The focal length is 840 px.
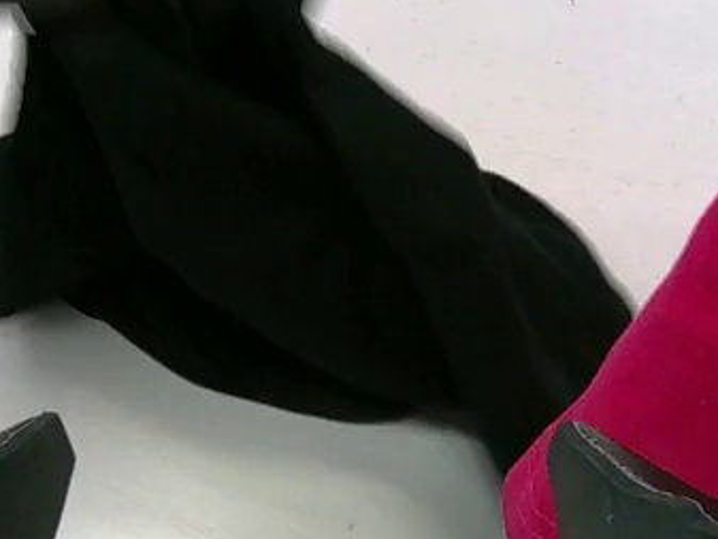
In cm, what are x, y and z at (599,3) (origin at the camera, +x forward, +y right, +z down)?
(58.2, 16.2, -17.8)

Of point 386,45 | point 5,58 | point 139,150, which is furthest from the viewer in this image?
point 5,58

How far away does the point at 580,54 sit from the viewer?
1.812 feet

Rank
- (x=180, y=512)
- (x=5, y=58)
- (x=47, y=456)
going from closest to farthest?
1. (x=47, y=456)
2. (x=180, y=512)
3. (x=5, y=58)

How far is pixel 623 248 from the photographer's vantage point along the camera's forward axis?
17.53 inches

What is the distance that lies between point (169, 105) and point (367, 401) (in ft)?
0.580

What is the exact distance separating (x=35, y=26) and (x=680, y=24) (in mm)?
418

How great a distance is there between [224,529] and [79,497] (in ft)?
0.267

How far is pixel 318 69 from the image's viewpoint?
295 mm

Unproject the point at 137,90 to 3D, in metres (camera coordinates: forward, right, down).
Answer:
(0.296, -0.077, -0.062)

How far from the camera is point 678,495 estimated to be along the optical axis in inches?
4.26

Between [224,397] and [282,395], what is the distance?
0.108 ft

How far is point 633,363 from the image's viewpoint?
0.156 metres

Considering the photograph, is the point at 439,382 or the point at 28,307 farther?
the point at 28,307

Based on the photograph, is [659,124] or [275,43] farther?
[659,124]

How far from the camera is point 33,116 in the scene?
0.338 metres

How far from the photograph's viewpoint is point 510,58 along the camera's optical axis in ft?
1.847

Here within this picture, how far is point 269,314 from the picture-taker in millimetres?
362

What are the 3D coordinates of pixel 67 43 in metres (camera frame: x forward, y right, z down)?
(0.289, -0.100, -0.076)

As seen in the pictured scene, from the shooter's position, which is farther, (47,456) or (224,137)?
(224,137)

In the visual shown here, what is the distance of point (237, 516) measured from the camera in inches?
15.11

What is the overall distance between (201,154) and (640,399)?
203 millimetres

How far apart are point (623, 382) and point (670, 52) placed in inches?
17.12
